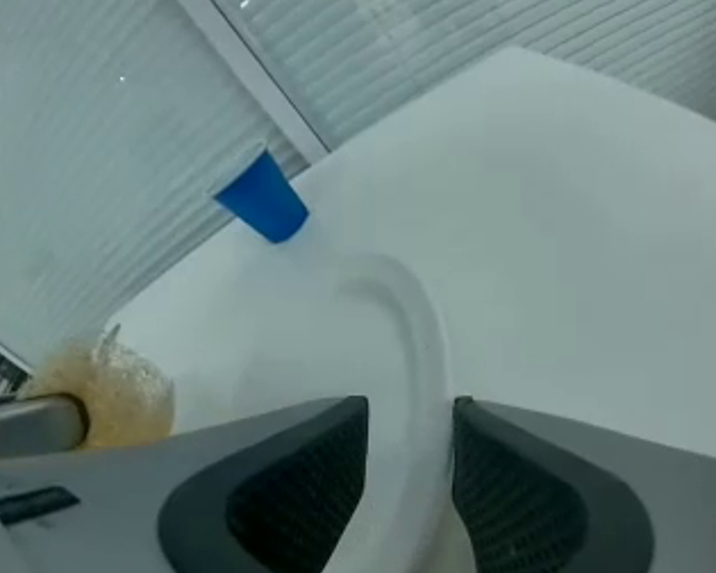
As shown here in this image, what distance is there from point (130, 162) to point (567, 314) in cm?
58.5

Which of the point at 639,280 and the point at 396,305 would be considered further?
the point at 396,305

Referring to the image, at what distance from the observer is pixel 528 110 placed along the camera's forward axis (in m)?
0.210

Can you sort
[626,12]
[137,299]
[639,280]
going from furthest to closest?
1. [137,299]
2. [626,12]
3. [639,280]

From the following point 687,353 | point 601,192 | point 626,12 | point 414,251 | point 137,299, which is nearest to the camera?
point 687,353

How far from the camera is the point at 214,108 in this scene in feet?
1.372

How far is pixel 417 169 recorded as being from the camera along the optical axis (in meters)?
0.254

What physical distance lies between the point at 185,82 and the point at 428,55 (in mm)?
328

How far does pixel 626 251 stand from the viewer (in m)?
0.115

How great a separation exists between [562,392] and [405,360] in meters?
0.071

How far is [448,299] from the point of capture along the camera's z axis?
0.164 metres

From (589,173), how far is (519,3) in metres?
0.360

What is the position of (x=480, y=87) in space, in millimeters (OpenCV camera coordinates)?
(114, -189, 277)

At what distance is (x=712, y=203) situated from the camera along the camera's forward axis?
0.309 ft

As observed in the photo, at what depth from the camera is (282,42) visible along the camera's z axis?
0.365 m

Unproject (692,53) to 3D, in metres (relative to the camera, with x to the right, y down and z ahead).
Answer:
(0.554, -0.374, 0.322)

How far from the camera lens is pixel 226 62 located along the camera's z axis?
377mm

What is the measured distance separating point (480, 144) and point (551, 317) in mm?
153

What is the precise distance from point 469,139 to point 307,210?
16.4 centimetres

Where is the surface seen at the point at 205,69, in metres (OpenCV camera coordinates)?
(-0.208, -0.271, 0.380)

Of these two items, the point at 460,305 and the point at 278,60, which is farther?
the point at 278,60

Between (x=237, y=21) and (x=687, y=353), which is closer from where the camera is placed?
(x=687, y=353)

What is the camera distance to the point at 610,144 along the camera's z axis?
0.480 feet
